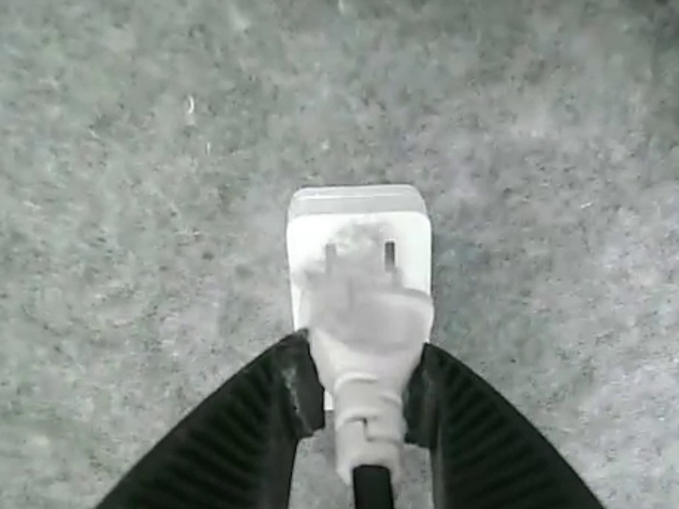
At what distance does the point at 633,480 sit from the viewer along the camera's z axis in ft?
0.62

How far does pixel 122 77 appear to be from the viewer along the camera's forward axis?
141mm

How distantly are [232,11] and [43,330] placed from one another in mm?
89

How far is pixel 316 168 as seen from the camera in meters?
0.15

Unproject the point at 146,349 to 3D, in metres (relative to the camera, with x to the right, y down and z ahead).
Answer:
(-0.047, 0.023, 0.171)

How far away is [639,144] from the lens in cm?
14.5

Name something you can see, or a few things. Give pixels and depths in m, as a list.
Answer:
- white outlet socket (358,220): 0.134 m
- two-prong plug (363,315): 0.124 m

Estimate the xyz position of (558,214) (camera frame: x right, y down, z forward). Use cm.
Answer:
(5.1, -0.9, 15.3)

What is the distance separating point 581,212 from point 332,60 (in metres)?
0.07

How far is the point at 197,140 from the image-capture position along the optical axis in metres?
0.15

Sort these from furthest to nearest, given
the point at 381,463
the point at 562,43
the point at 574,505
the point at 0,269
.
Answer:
the point at 0,269, the point at 562,43, the point at 381,463, the point at 574,505

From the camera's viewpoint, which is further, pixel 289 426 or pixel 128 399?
pixel 128 399

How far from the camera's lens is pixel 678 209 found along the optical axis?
0.498ft

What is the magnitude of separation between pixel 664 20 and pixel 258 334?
0.12 m

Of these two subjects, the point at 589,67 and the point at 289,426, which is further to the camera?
the point at 589,67

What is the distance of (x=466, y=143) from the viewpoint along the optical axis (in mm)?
146

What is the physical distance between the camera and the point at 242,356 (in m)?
0.17

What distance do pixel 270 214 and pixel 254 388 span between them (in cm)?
5.1
